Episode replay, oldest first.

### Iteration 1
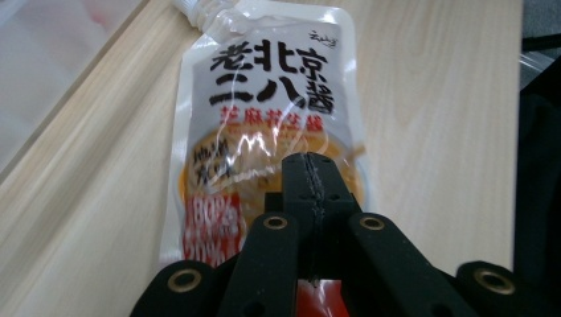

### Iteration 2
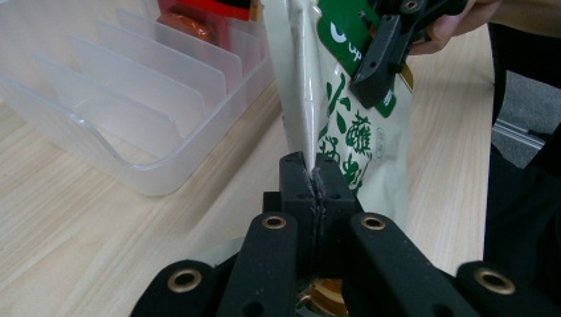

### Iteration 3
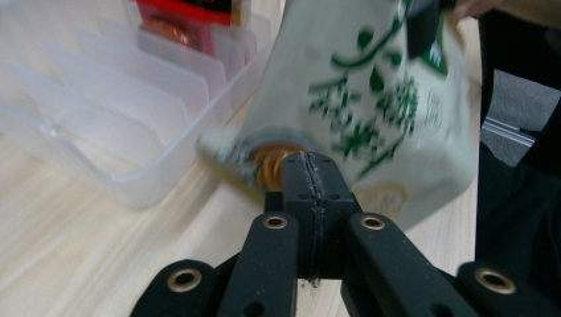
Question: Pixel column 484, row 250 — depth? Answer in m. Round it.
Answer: Pixel column 484, row 250 sits about 0.27 m away.

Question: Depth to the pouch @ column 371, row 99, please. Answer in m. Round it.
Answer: Roughly 0.12 m from the viewpoint.

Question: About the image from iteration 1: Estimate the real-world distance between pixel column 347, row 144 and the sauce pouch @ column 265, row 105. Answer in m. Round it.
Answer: roughly 0.04 m

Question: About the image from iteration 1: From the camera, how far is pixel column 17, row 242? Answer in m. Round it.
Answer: It's about 0.11 m away.

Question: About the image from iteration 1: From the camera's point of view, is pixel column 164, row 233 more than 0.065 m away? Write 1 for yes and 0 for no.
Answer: 1

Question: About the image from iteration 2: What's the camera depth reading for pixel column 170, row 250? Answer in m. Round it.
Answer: I'd estimate 0.19 m.

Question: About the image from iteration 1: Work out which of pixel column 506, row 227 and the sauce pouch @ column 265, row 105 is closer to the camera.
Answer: The sauce pouch @ column 265, row 105 is nearer.

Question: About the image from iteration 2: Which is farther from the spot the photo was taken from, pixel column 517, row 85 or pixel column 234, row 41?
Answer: Pixel column 517, row 85, I'd say.

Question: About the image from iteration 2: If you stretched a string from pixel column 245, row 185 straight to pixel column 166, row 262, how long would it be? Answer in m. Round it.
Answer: Close to 0.08 m.

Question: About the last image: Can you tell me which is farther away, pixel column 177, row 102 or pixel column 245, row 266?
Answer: Looks like pixel column 177, row 102.

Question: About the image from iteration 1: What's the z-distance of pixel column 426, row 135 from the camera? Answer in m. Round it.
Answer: It's about 0.15 m away.

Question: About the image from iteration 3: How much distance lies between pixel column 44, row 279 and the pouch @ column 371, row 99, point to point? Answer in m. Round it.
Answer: Straight line: 0.21 m.

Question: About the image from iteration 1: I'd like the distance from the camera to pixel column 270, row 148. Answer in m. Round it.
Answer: Looks like 0.11 m.

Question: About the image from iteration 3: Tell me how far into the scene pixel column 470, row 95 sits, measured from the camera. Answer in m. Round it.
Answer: Roughly 0.33 m.

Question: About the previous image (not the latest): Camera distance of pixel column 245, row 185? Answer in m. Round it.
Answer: The camera is 0.22 m from pixel column 245, row 185.

